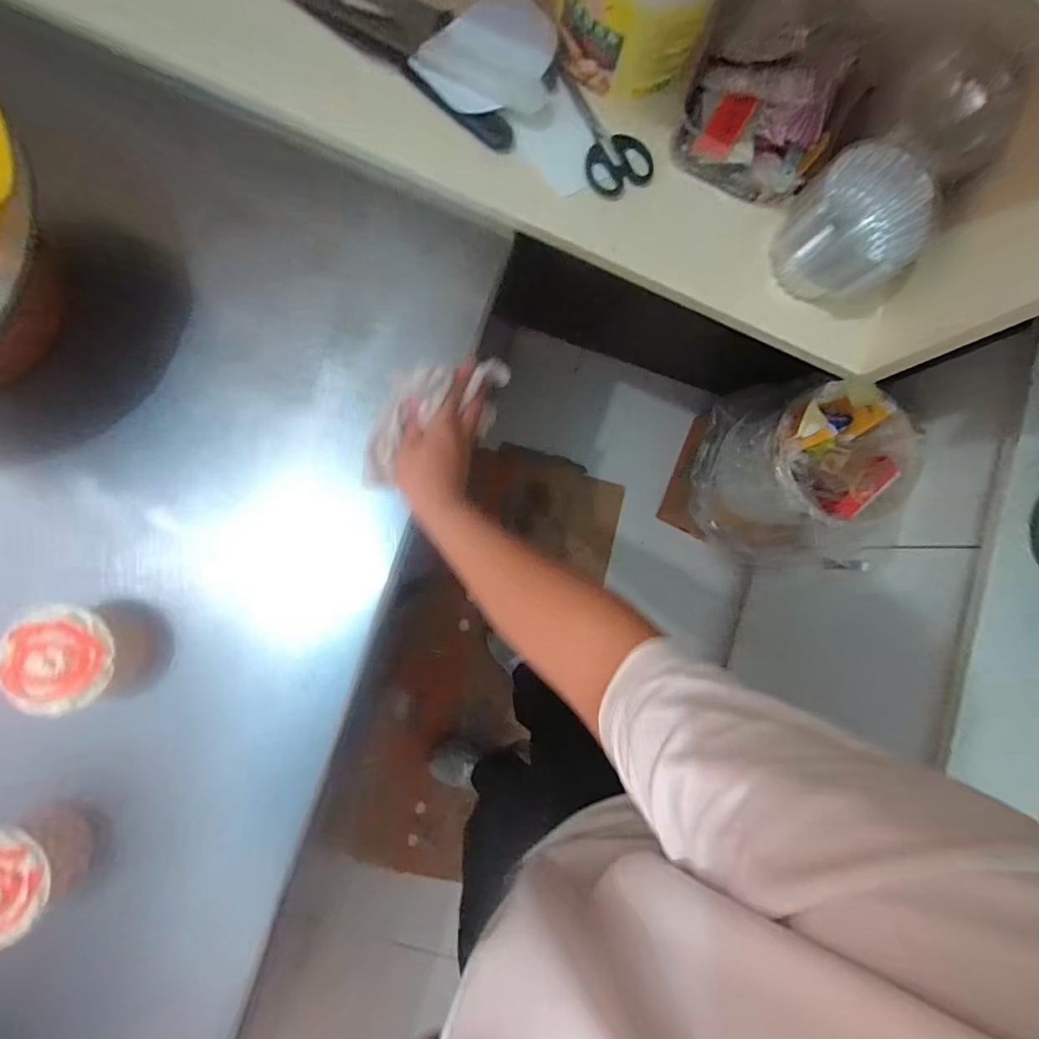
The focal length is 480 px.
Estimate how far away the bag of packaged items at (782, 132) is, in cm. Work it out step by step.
Edges: (685, 99), (861, 98)
Actual size: about 17.1 cm
Size in the image = sqrt((861 - 685)^2 + (99 - 98)^2) = 176 px
Distance from the camera = focal length * actual size / size in the image = 480 * 17.1 / 176 = 46.6 cm
